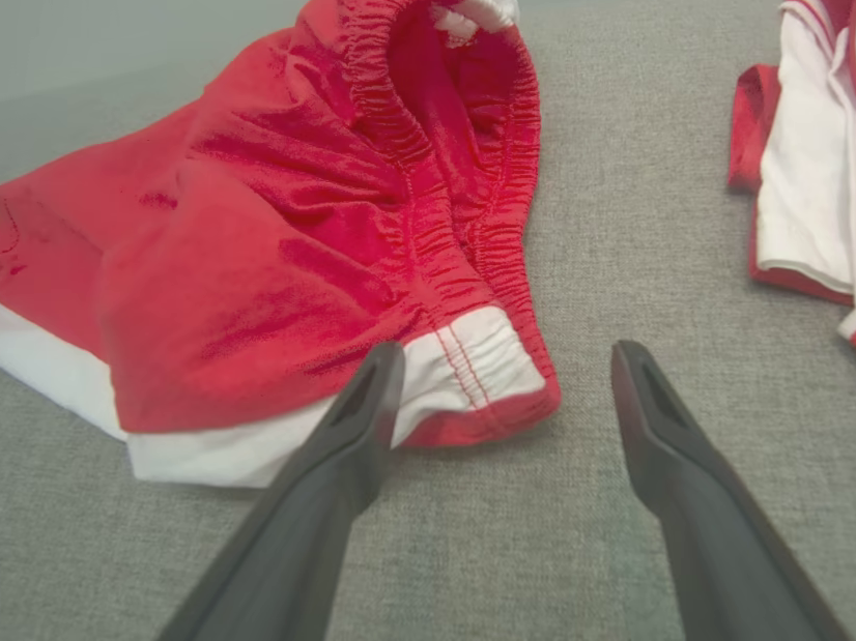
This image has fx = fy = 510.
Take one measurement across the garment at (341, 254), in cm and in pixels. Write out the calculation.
Real span ≈ 19.6 cm
Edges: (91, 421), (539, 124)
Span in pixels = √((539 - 91)² + (421 - 124)²) = 538 px
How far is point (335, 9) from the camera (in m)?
0.176
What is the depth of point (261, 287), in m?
0.124
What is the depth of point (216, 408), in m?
0.122
